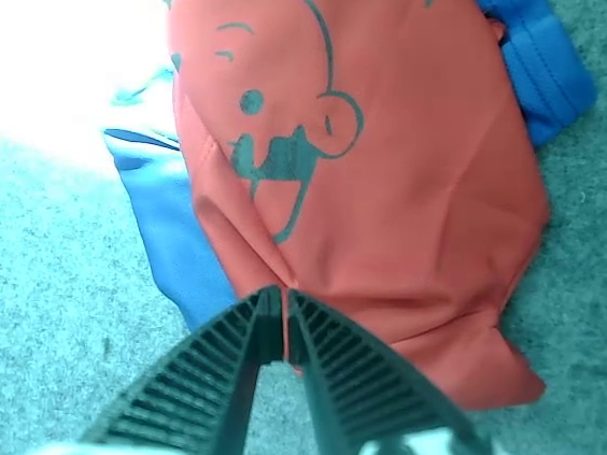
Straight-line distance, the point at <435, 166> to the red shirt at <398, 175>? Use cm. 1.6cm
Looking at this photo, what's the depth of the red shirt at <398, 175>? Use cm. 19.9cm
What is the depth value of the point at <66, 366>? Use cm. 26.5cm
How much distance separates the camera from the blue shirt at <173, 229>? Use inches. 8.8in
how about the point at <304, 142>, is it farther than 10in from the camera no
